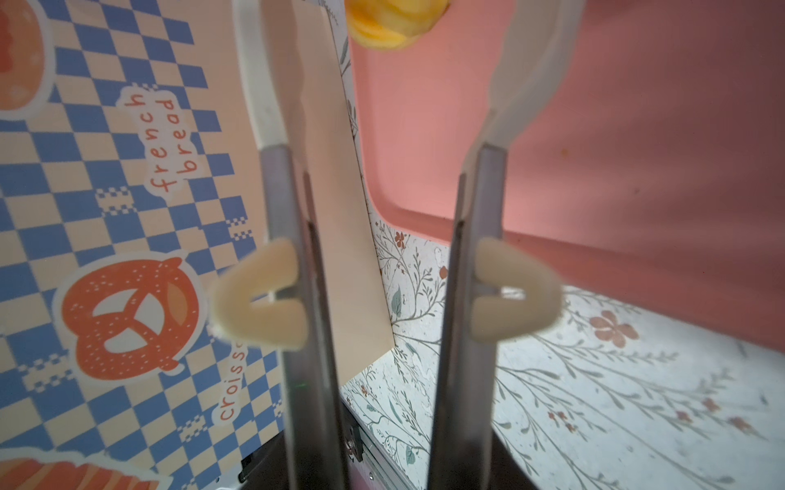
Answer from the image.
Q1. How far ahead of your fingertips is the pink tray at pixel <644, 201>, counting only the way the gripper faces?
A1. 0.9 in

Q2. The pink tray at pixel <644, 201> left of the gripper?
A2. no

